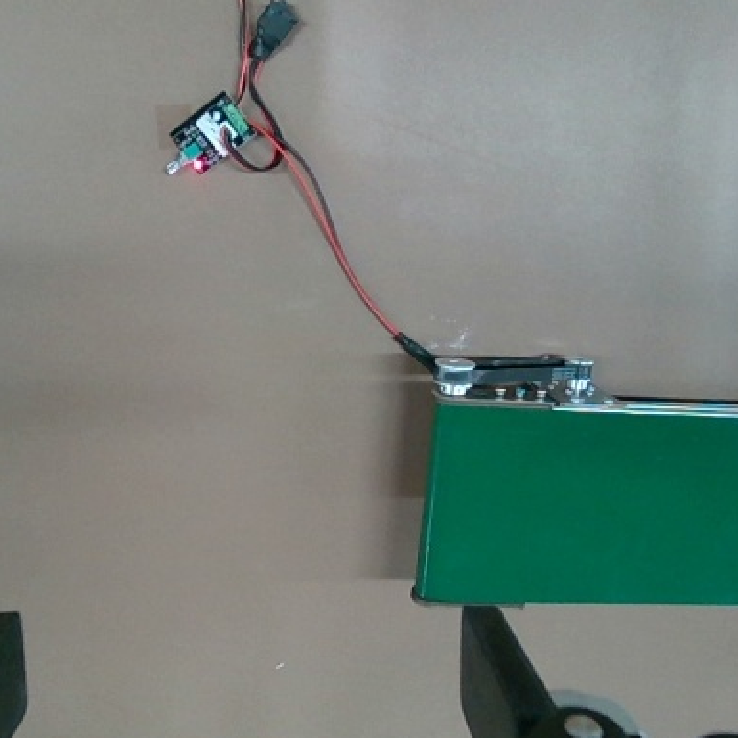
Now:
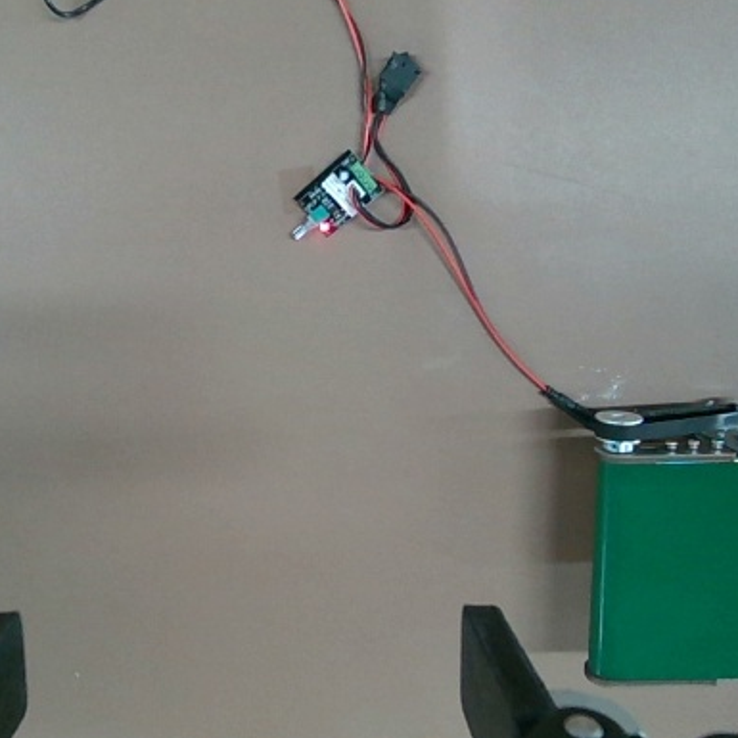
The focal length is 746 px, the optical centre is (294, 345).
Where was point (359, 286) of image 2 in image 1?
[228, 225]
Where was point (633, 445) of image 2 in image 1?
[465, 389]
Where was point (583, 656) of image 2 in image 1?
[412, 582]
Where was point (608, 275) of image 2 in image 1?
[462, 232]
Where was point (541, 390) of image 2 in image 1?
[394, 336]
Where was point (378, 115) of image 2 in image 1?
[254, 61]
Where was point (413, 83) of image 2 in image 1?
[289, 32]
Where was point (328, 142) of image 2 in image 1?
[205, 82]
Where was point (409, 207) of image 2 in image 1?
[279, 153]
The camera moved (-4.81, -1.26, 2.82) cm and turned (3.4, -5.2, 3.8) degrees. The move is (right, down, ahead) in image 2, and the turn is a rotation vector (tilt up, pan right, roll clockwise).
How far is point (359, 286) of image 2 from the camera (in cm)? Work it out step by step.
Same point in image 1: (228, 225)
Lens distortion: small
With the camera's turn undone = (228, 225) rotated by (-3.4, 5.2, -3.8) degrees = (290, 273)
Disparity in x = 290 - 359 = -69 px
Pixels from centre = 290 - 294 = -4 px
Depth = (focal length · move right - pixels from centre · move ahead) / disparity = (746 · (-4.81) - (-4) · 2.82) / (-69) = (-3588.26 - (-11.28)) / (-69) = -3576.98 / (-69) = 51.8 cm
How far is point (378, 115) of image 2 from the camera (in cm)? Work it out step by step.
Same point in image 1: (254, 61)
Lens distortion: small
With the camera's turn undone = (254, 61) rotated by (-3.4, 5.2, -3.8) degrees = (305, 112)
Disparity in x = 305 - 378 = -73 px
Pixels from centre = 305 - 294 = 11 px
Depth = (focal length · move right - pixels from centre · move ahead) / disparity = (746 · (-4.81) - 11 · 2.82) / (-73) = (-3588.26 - 31.02) / (-73) = -3619.28 / (-73) = 49.6 cm
